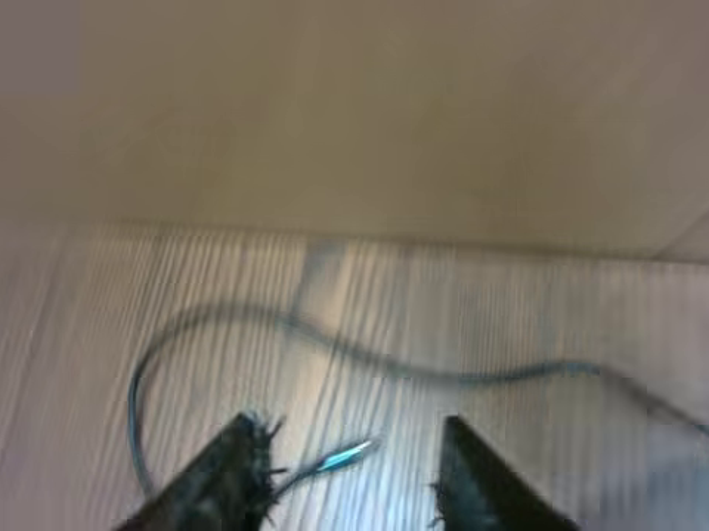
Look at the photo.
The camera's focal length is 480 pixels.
Would pixel (356, 236) be more than 13 cm from the camera in this shot?

Yep.

Estimate how far pixel (356, 236) lies from pixel (526, 47) in the physical scene. (Unit: cm)

Straight line: 18.7 cm.

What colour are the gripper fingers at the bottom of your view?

Black or very dark

What's the distance from my viewpoint to pixel (24, 453)? (Unit: cm)

Pixel (24, 453) sits about 34.2 cm away.

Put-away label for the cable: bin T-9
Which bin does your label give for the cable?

The label gives bin T-9.

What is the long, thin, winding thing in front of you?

It is a cable or cord.

Estimate the distance from the camera to the spot @ (364, 102). (Unit: cm)

That's 18.8 cm.

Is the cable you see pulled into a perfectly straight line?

No, the cable curves and bends back in a loop.

